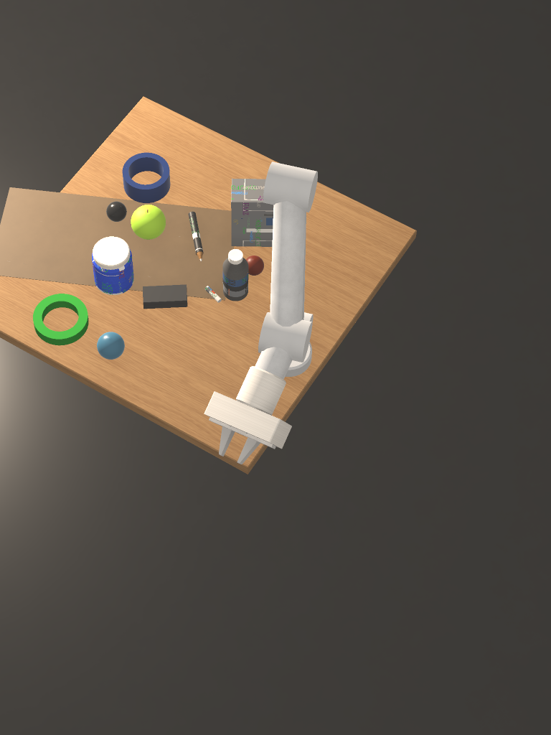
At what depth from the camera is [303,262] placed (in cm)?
287.5

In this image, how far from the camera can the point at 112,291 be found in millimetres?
3473

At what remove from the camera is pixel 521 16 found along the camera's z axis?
4801 mm

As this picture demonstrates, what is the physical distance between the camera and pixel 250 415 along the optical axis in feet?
9.393

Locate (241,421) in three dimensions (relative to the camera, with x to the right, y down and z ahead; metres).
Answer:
(-0.059, 0.094, 2.867)

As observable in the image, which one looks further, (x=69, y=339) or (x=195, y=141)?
(x=195, y=141)

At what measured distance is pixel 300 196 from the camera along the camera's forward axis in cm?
282.9

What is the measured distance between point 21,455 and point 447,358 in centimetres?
108.5

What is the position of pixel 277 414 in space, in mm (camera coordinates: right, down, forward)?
(4, 95, 3345)

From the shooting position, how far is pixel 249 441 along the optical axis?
2.876 m

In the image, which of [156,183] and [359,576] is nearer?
[156,183]

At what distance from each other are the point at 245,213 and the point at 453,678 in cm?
114.9

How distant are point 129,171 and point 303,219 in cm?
86.5

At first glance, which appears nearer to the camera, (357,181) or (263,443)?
(263,443)

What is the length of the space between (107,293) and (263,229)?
0.357 meters

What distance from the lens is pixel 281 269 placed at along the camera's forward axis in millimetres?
2862

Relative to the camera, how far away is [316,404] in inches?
161.25

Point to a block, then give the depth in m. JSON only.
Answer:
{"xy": [165, 296], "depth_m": 3.462}
